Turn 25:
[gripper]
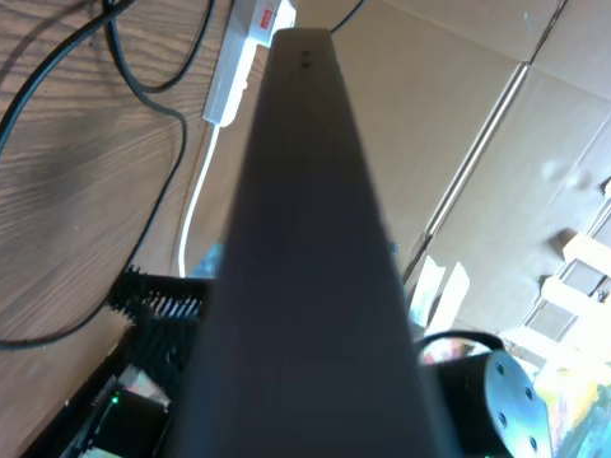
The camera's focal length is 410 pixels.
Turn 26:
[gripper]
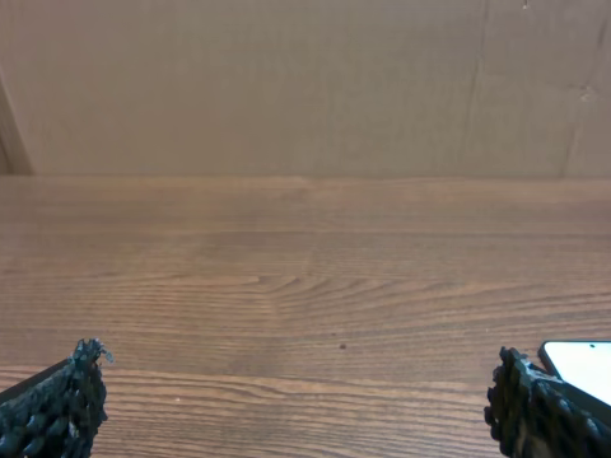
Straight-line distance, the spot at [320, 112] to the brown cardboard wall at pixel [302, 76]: 5.4 cm.
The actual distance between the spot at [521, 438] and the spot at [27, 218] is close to 61.1 cm.
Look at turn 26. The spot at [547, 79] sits 54.0 cm from the camera.
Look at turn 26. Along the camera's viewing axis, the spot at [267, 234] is 48.1 cm out.
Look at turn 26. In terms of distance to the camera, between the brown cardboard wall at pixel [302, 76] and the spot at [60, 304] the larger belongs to the brown cardboard wall at pixel [302, 76].
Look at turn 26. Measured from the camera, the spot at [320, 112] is 58.3 cm away.
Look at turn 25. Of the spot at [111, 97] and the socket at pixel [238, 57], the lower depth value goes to the spot at [111, 97].
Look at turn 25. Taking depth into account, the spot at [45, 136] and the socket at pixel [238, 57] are 26.6 cm apart.
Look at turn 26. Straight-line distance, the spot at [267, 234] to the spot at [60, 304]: 21.9 cm.
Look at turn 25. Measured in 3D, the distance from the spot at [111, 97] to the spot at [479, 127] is 77.1 cm.
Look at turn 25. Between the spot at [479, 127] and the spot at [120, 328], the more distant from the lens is the spot at [479, 127].
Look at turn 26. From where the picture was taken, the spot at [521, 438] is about 8.5 cm away.
